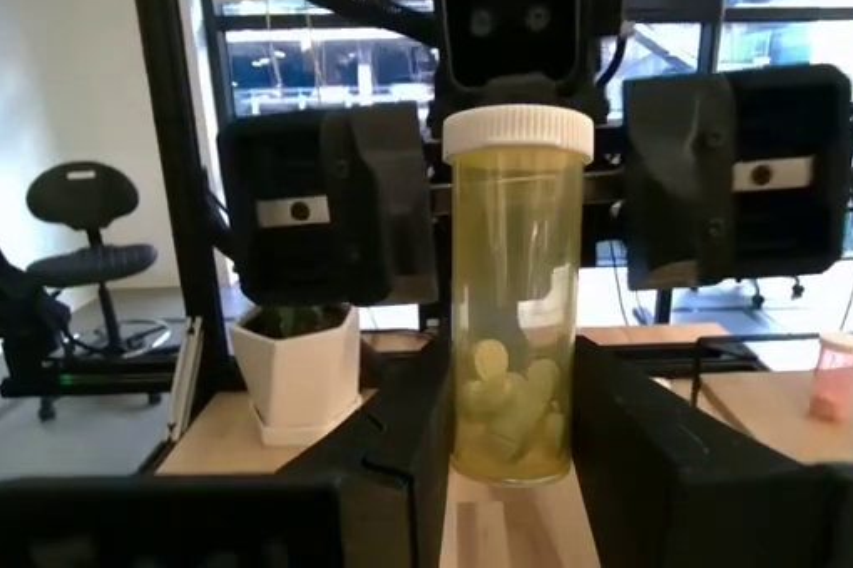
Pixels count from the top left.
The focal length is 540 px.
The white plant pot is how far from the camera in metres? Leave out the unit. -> 0.574
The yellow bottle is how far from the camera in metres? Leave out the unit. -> 0.090
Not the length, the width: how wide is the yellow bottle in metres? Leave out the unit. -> 0.021
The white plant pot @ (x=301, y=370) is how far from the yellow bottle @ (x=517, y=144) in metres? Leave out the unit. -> 0.531
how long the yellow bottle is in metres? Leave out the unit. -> 0.064
